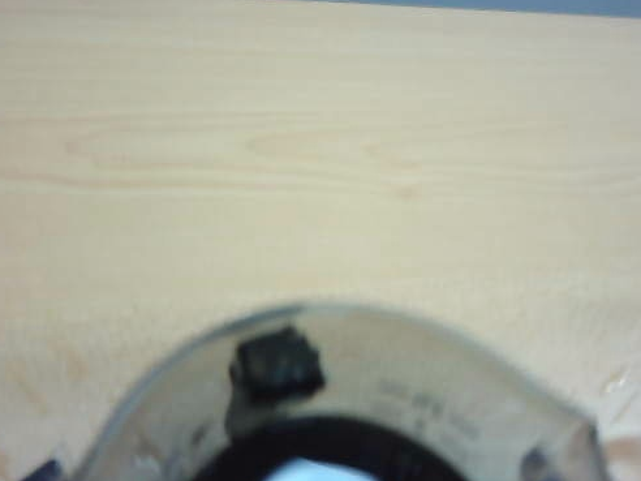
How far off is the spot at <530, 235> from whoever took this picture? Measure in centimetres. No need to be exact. 21 cm.
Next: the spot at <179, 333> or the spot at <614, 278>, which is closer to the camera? The spot at <179, 333>.
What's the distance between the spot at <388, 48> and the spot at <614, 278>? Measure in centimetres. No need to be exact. 20 cm.
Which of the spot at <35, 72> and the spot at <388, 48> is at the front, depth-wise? The spot at <35, 72>.
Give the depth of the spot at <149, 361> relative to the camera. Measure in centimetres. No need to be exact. 15 cm.
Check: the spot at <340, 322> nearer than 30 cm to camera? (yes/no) Yes.
